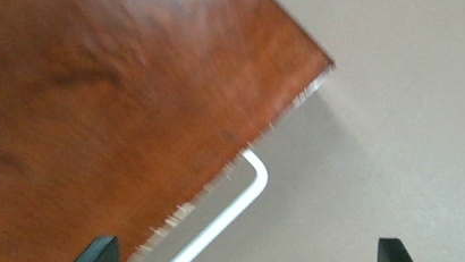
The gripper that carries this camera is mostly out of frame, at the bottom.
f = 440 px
* **sideways offset of the white handle at <208, 231> from fingertips:** left: 2.7 in
* **the white handle at <208, 231> distance from viewpoint:** 20.0 in
